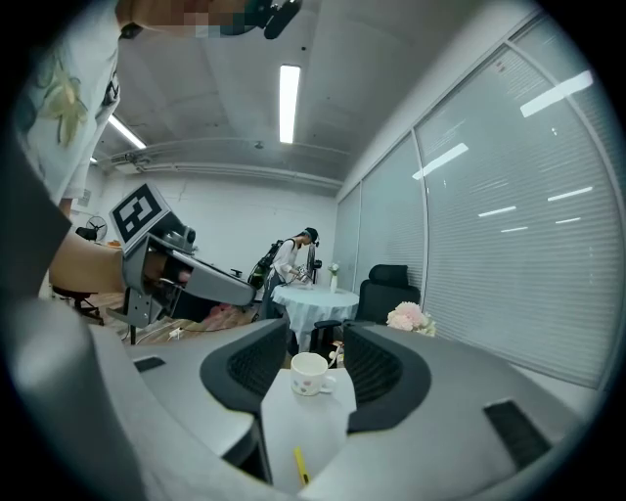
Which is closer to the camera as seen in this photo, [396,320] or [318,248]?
[396,320]

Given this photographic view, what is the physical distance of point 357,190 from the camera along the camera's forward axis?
219.7 centimetres

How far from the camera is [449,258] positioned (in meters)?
0.701

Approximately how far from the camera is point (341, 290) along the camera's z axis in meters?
2.004

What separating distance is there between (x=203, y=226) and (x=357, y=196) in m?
3.359

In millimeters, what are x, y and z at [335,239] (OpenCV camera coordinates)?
(480, -174, 3067)

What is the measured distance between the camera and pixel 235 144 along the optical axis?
267.7 centimetres

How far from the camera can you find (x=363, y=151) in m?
2.028

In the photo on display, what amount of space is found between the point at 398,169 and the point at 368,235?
82.3 centimetres

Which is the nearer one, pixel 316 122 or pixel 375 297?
pixel 375 297

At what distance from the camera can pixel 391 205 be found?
1342 mm

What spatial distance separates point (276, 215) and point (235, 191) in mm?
1213

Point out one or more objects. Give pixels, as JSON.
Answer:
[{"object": "ceiling lights", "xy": [287, 103]}, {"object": "white mug", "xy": [310, 373]}]

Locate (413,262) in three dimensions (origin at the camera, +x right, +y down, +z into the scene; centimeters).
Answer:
(77.5, 11.8, 101.2)

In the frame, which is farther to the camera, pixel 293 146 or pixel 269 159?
pixel 269 159

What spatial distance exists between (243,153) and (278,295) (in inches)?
131.40

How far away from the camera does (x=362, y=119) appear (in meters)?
1.959

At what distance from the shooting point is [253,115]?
2.088 metres
